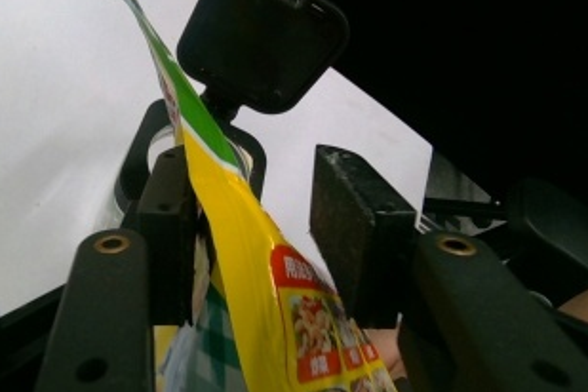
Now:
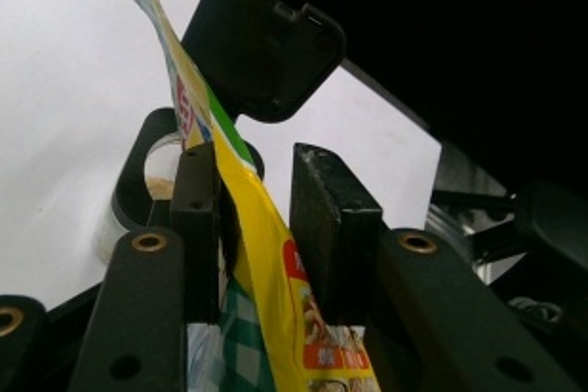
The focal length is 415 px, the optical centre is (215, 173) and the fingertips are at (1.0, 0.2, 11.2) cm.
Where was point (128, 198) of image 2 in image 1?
[132, 187]
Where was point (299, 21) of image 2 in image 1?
[303, 9]
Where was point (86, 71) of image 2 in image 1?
[83, 67]
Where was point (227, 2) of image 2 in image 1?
out of view
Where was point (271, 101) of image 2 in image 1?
[273, 92]
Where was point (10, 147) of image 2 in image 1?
[6, 142]
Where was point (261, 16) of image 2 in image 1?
[265, 3]
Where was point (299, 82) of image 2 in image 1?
[301, 72]
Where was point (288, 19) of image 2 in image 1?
[292, 7]
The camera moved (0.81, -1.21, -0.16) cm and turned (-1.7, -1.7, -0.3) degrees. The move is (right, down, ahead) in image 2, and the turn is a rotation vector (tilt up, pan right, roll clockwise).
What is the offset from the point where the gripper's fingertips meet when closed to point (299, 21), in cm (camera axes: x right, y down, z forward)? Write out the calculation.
In image 1: (303, 9)
Lens distortion: small
Without the rotation = (303, 9) rotated by (1.7, 1.7, 0.3) degrees = (318, -6)
Disparity in y = -6 - 21 = -27 px
Pixels from centre = -6 - 173 = -179 px
Depth = (focal length · move down - pixels from centre · move ahead) / disparity = (415 · (-1.21) - (-179) · (-0.16)) / (-27) = (-502.15 - 28.64) / (-27) = -530.79 / (-27) = 19.7 cm
Right of the camera = (x - centre x) · depth / focal length = (299 - 215) · 19.7 / 415 = 4.0 cm
Down from the camera = (y - centre y) · depth / focal length = (21 - 173) · 19.7 / 415 = -7.2 cm
Offset = (right, down, depth) - fingertips = (4.0, -7.2, 19.7) - (1.0, 0.2, 11.2) = (3.0, -7.4, 8.5) cm
Would closing now pinch that exact spot? no
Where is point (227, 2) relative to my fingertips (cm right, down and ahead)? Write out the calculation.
In image 1: out of view, so can't triangulate
Depth by eye ≈ 18.9 cm
Right of the camera = (x - centre x) · depth / focal length = (227 - 215) · 18.9 / 415 = 0.5 cm
Down from the camera = (y - centre y) · depth / focal length = (2 - 173) · 18.9 / 415 = -7.8 cm
Offset = (right, down, depth) - fingertips = (0.5, -7.8, 18.9) - (1.0, 0.2, 11.2) = (-0.5, -8.0, 7.7) cm
Would closing now pinch that exact spot? no
